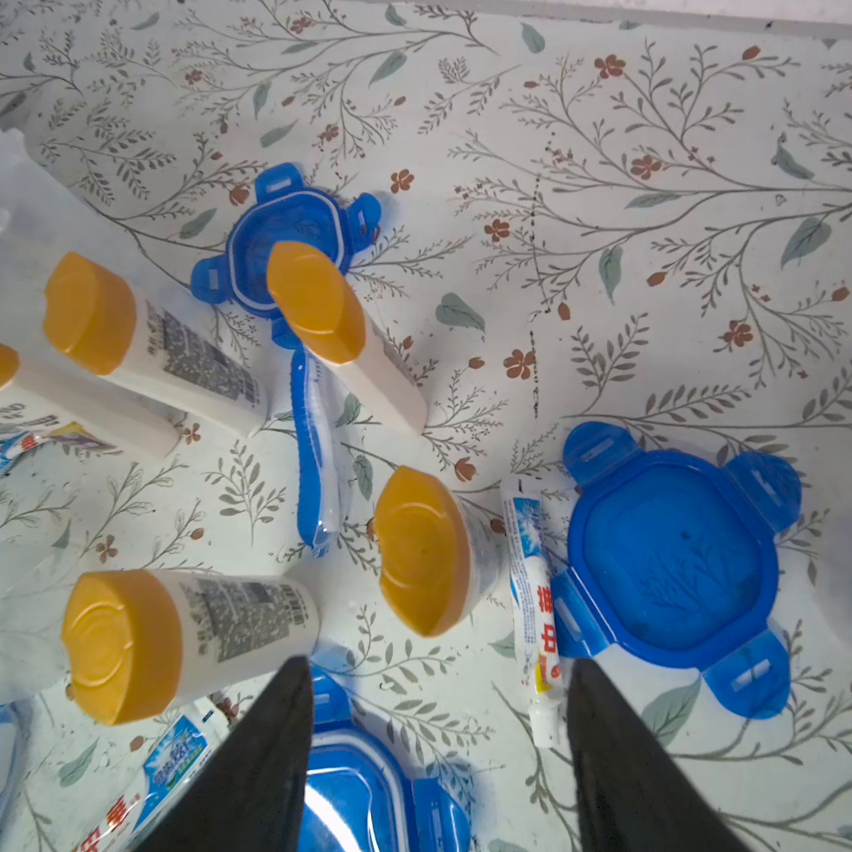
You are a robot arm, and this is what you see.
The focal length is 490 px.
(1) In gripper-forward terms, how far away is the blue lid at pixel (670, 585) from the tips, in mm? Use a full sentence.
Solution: The remaining forward travel before the fingers are even with the blue lid at pixel (670, 585) is 100 millimeters.
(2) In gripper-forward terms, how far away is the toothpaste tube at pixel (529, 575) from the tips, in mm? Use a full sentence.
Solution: The remaining forward travel before the fingers are even with the toothpaste tube at pixel (529, 575) is 99 millimeters.
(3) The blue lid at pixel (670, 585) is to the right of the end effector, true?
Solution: yep
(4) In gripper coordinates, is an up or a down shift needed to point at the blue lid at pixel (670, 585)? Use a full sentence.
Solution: For pointing at the blue lid at pixel (670, 585), the required vertical shift in the gripper's frame is down.
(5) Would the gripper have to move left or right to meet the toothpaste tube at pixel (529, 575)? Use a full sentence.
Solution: Relative to my fingers, the toothpaste tube at pixel (529, 575) is on my right.
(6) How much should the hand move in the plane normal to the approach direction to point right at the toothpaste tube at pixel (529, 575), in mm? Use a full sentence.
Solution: In the tool frame, pointing the fingers straight at the toothpaste tube at pixel (529, 575) calls for a shift of 38 millimeters to the right and 68 millimeters down.
